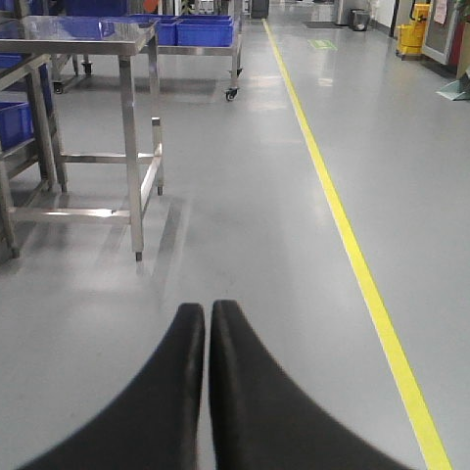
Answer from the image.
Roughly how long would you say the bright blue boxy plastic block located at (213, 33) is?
Approximately 0.41 m.

